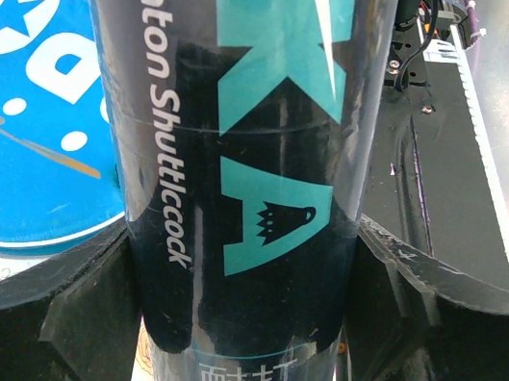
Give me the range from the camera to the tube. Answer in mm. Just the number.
63

